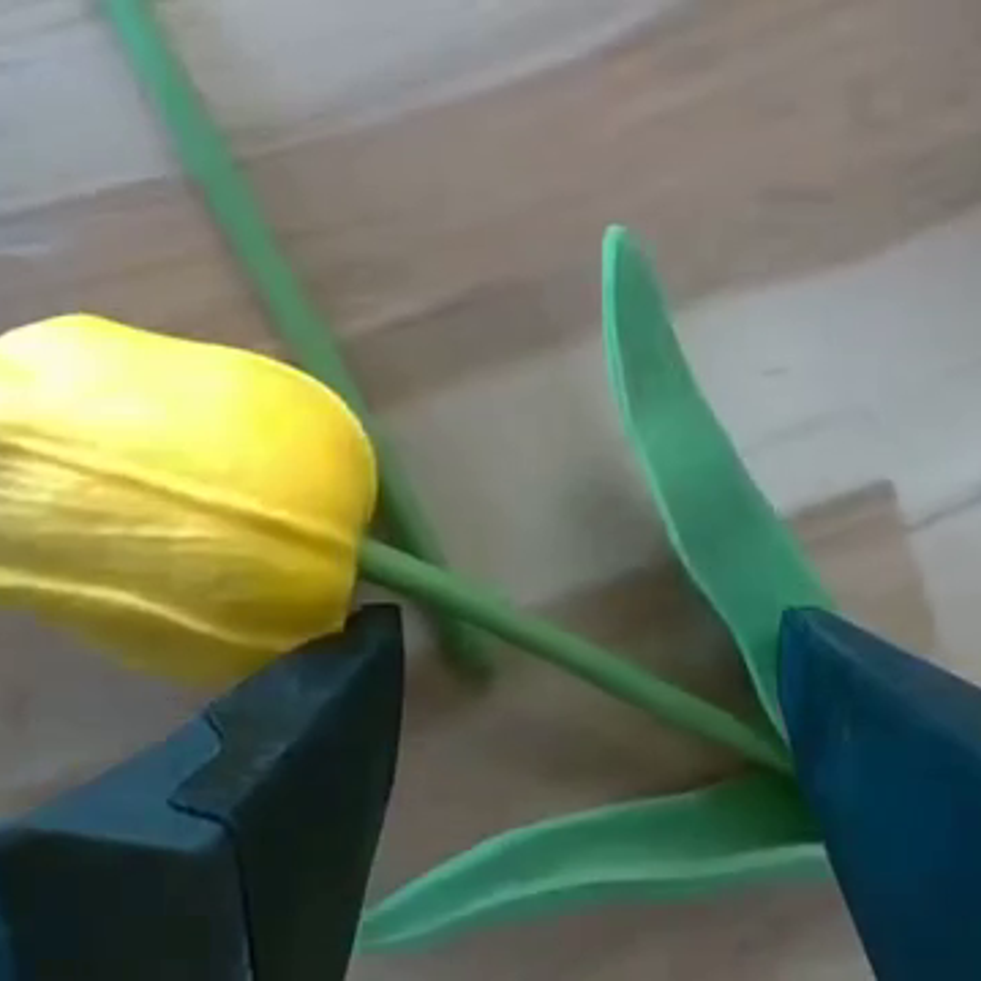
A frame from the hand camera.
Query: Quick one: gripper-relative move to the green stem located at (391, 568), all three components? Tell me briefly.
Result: Shift 2.5 cm left, 1.2 cm up and 0.2 cm back.
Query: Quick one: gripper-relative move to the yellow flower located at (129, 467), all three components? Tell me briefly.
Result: Shift 4.8 cm left, 2.9 cm up and 1.5 cm back.
